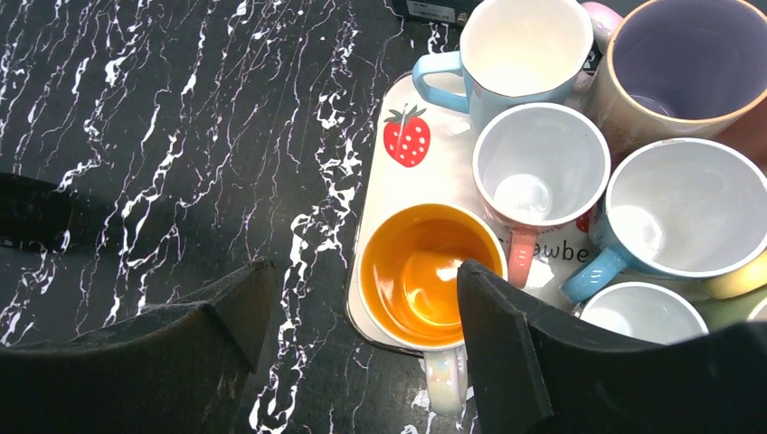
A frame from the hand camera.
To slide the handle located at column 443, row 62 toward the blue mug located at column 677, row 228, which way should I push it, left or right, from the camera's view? right
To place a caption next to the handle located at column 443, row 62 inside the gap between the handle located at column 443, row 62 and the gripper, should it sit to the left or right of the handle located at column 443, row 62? left
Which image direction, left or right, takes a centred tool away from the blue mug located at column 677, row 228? left
